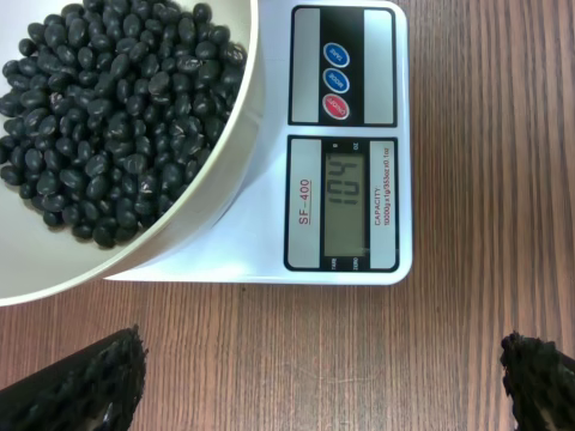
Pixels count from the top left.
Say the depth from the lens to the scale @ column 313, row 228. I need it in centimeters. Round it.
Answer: 19cm
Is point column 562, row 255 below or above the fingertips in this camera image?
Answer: Above
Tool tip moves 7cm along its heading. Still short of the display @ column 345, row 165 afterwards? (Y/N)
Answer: Y
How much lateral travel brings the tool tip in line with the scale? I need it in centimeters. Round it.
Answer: 1cm left
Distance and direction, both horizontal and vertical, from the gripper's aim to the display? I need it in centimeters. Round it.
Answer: 1cm right and 1cm up
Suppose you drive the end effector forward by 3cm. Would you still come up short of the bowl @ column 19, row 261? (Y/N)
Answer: Y
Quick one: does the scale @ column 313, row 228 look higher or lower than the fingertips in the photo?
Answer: Higher
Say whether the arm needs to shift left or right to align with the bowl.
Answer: Left
